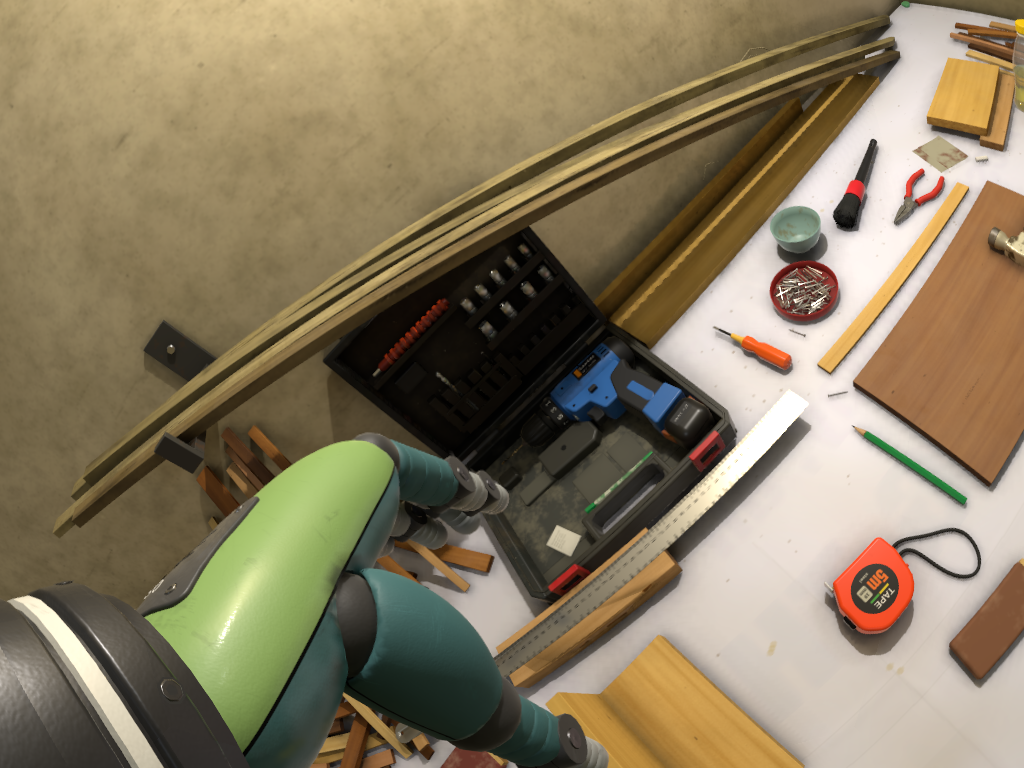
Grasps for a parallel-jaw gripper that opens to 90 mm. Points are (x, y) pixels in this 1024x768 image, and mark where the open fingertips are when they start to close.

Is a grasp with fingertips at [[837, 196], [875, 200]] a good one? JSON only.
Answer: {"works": true}

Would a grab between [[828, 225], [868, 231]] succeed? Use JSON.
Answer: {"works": false, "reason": "slips"}

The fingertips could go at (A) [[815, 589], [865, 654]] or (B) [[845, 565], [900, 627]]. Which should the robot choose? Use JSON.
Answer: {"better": "B", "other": "slips"}

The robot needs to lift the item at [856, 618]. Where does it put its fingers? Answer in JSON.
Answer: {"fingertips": [[830, 578], [912, 607]]}

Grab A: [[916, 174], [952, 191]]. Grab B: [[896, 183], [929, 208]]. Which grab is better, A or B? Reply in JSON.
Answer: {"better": "B", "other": "off_balance"}

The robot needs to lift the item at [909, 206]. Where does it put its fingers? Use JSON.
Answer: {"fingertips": [[898, 188], [928, 207]]}

